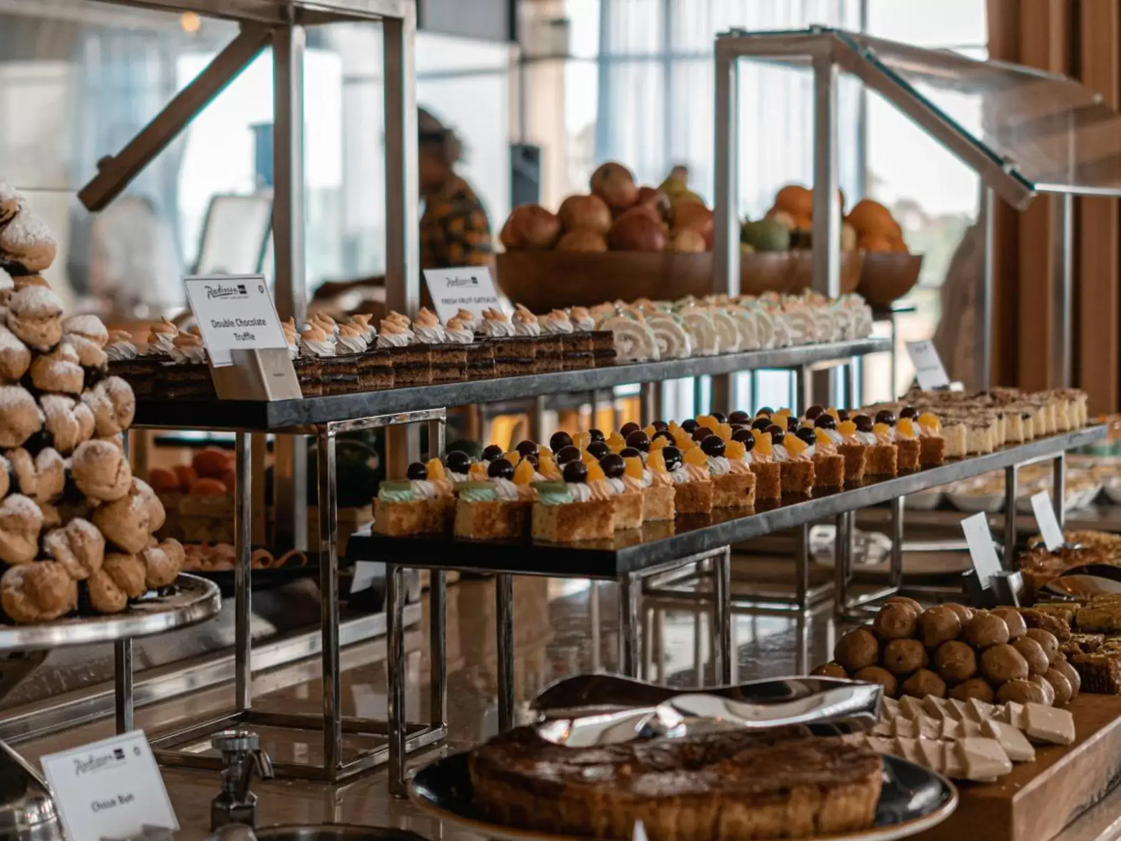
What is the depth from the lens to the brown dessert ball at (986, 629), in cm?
231.2
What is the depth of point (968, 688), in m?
2.284
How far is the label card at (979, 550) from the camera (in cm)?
273.7
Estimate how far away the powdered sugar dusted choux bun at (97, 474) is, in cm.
203.7
